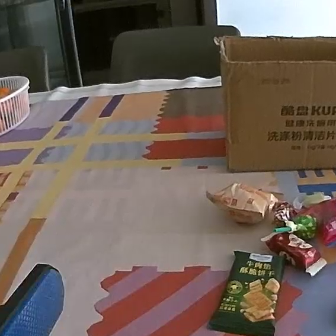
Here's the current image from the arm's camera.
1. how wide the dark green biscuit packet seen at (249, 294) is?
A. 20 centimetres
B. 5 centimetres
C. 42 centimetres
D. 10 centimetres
B.
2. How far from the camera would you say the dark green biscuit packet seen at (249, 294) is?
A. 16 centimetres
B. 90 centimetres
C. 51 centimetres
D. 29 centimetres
D.
